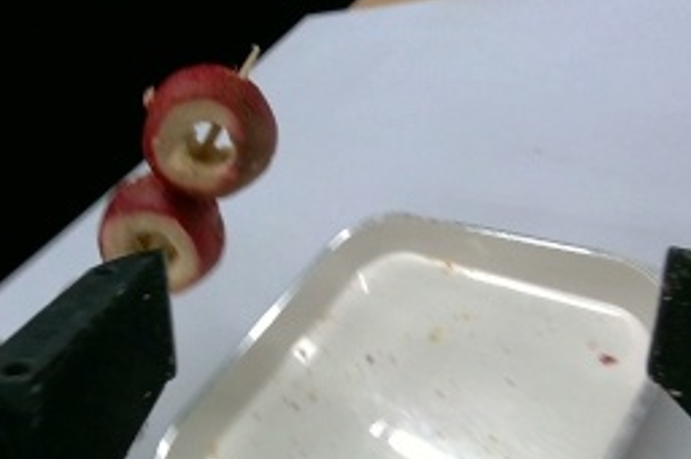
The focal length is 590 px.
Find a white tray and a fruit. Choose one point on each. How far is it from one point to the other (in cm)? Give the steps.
White tray: pixel (411, 422), depth ≈ 19.9 cm
Fruit: pixel (157, 217), depth ≈ 14.4 cm
Offset in the image plane ≈ 9.5 cm
Depth offset = 19.9 - 14.4 = 5.5 cm
Straight-line distance = √(offset in the image plane² + depth offset²) = √(9.5² + 5.5²) = 11.0 cm
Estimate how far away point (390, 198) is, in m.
0.308
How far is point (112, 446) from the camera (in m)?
0.079
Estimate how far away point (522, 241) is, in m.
0.213
